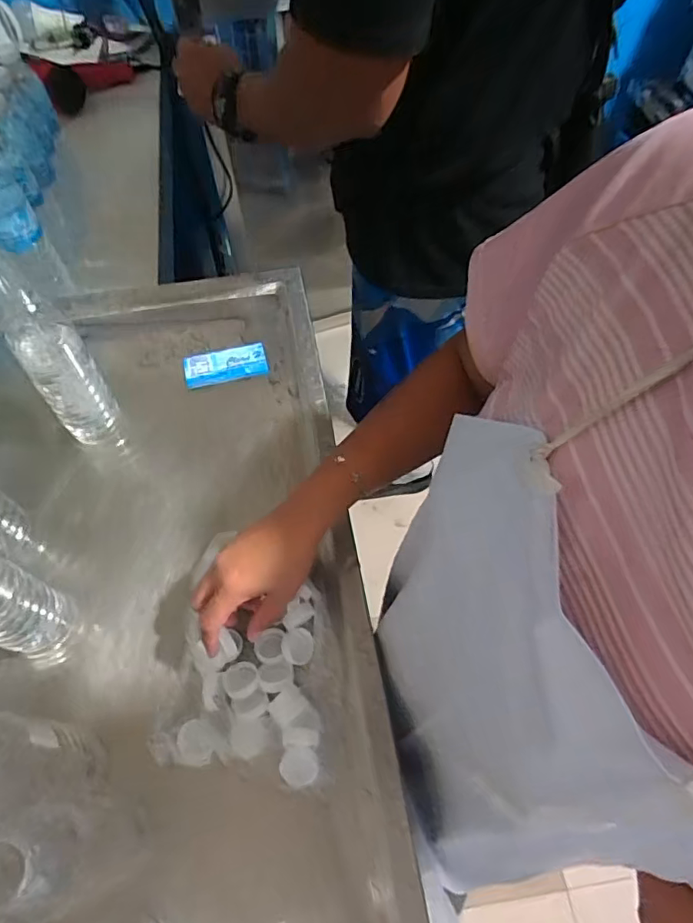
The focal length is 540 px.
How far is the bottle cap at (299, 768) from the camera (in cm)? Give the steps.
Endpoints: (299, 747), (299, 789)
Actual size ≈ 3.6 cm
Size in the image = 789 − 747 = 42 px
Depth = focal length × actual size / size in the image = 540 × 3.6 / 42 = 46.3 cm
